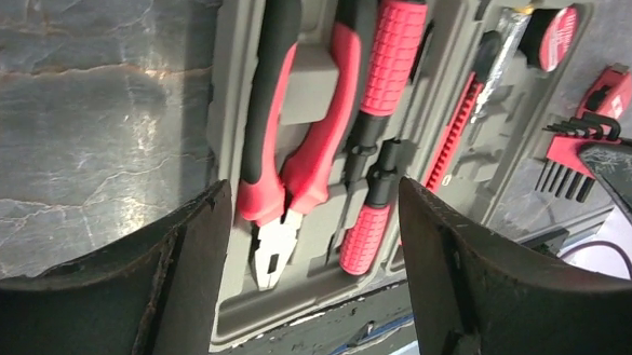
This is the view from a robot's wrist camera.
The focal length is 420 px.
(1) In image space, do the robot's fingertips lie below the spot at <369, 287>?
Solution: No.
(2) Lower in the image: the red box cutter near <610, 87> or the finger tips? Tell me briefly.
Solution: The finger tips are lower in the image.
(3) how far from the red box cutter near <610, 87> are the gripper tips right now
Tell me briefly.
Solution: 37.0 centimetres, roughly.
